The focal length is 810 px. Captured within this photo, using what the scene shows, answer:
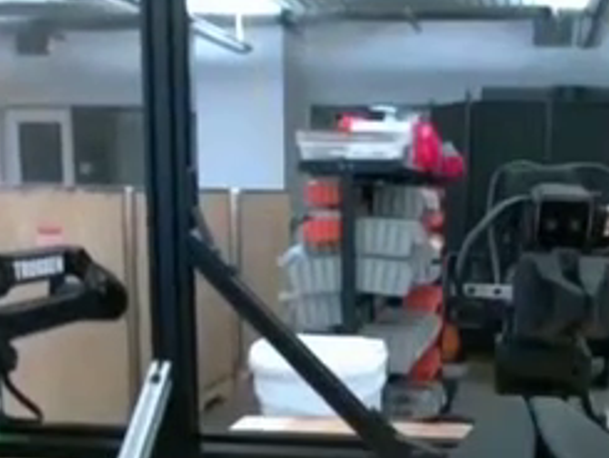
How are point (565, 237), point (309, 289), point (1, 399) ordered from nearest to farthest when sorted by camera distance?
point (565, 237) → point (1, 399) → point (309, 289)

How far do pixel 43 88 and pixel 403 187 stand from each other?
3142 mm

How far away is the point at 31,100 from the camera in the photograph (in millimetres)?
5351

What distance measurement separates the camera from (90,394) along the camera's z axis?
2.898m

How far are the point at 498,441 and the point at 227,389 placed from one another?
402.4 cm

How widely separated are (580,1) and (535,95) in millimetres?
726

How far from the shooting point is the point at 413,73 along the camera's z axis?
16.818 ft

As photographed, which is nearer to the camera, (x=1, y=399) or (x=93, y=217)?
(x=1, y=399)

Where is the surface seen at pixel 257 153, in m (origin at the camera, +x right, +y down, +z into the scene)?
(-0.273, -0.476, 5.330)

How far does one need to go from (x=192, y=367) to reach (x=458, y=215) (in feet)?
12.152

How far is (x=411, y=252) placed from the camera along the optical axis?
109.43 inches

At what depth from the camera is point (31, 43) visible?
5379 millimetres

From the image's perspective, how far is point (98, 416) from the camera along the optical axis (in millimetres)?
2949

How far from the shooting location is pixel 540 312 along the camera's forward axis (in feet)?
1.861

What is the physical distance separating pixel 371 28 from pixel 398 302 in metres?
2.633

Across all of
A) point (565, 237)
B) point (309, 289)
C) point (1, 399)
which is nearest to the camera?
point (565, 237)

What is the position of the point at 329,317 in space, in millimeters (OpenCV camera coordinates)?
(94, 302, 2753)

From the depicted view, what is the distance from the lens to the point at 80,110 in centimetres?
526.8

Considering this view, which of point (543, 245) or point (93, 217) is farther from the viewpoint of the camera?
point (93, 217)

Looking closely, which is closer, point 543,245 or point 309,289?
point 543,245

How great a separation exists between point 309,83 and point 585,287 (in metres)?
4.868

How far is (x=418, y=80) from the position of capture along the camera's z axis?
511.1 centimetres

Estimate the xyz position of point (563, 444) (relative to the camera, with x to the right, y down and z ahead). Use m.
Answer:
(0.028, 0.023, 0.083)
